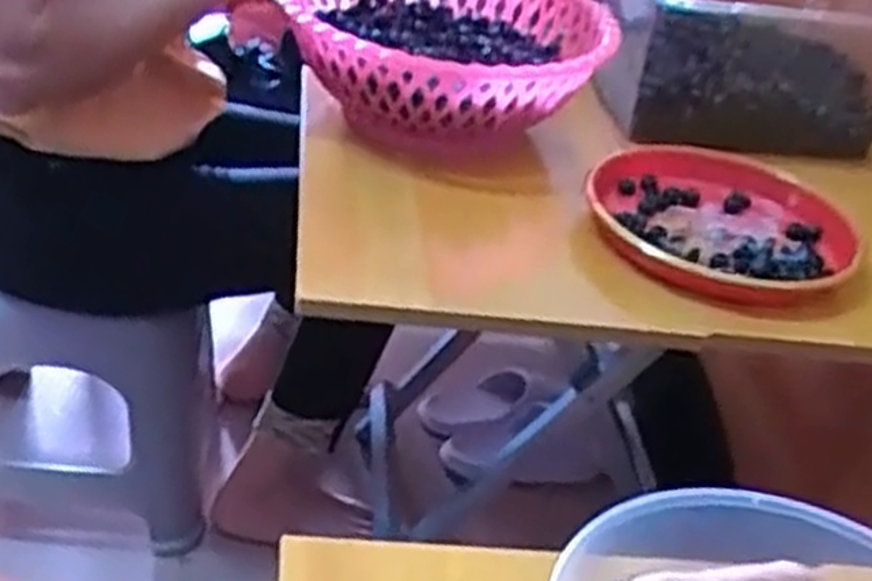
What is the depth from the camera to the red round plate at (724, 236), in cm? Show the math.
Opposite edges: (586, 187), (858, 265)
True span across the view ~ 23.5 cm
Span in pixels = sqrt((858 - 586)**2 + (265 - 187)**2) = 283 px
Focal length ~ 1080 px
Distance = focal length * true span / span in pixels = 1080 * 23.5 / 283 = 89.7 cm
